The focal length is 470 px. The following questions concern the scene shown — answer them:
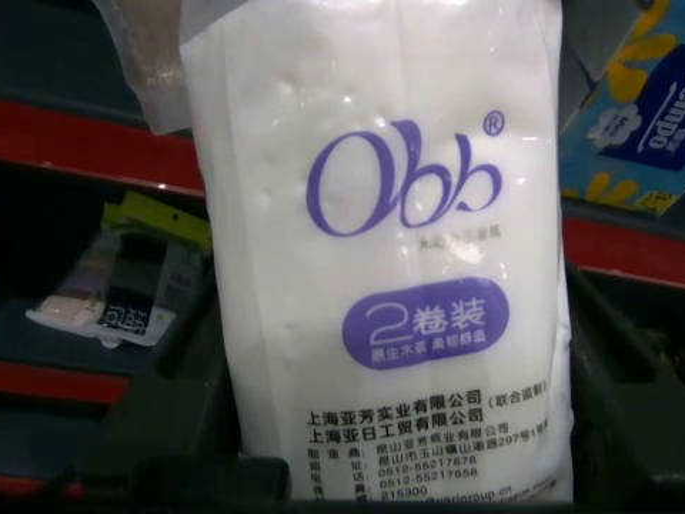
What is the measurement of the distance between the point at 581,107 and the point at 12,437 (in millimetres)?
1034

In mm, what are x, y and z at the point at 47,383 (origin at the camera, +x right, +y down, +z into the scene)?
(-387, 166, 617)

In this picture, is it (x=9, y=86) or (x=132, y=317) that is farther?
(x=132, y=317)

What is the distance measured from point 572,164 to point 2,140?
0.388m

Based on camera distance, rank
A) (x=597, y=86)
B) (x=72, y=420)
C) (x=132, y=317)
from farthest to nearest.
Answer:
(x=72, y=420) > (x=132, y=317) > (x=597, y=86)

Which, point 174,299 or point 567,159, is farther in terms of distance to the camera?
point 174,299

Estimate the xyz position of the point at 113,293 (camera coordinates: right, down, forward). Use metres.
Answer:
(-0.307, 0.049, 0.629)

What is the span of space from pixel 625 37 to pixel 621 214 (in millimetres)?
151

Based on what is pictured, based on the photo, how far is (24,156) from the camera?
304mm

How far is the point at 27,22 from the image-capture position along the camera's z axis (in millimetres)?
355

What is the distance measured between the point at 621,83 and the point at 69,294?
667 mm

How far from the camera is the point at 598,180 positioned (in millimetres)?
344

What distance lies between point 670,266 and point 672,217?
4.0cm

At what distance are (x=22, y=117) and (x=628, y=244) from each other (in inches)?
17.66

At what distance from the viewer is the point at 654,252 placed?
0.376 meters

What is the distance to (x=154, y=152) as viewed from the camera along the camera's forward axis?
0.312 metres

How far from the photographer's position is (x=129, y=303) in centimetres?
62.6

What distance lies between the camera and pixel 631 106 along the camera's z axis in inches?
11.61

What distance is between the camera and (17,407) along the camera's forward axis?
0.879 m

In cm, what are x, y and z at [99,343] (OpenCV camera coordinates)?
(-32.9, 11.7, 63.5)

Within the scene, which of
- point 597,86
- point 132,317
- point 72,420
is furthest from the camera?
point 72,420

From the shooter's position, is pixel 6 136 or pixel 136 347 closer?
pixel 6 136

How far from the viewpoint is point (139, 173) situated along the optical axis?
0.314m
